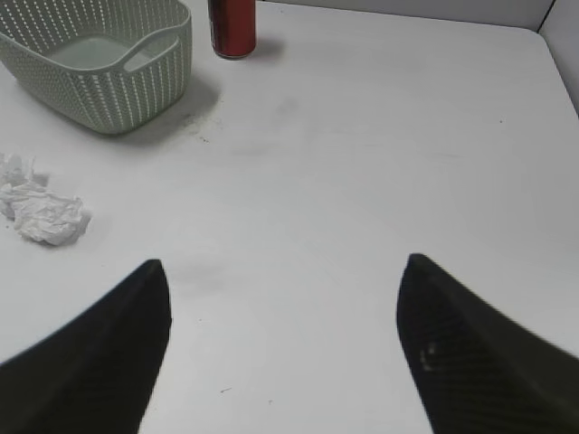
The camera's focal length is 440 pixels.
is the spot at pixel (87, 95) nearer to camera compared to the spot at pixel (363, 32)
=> Yes
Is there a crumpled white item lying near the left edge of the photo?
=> Yes, a crumpled white item lies near the left edge.
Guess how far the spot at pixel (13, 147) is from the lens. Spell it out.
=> Seventeen inches
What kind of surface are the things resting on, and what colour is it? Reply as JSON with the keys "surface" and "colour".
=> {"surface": "table", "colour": "white"}
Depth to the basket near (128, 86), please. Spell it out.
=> Fifteen inches
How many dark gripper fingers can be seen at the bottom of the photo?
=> Two gripper fingers
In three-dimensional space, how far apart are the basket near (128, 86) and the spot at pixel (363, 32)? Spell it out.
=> Thirteen inches
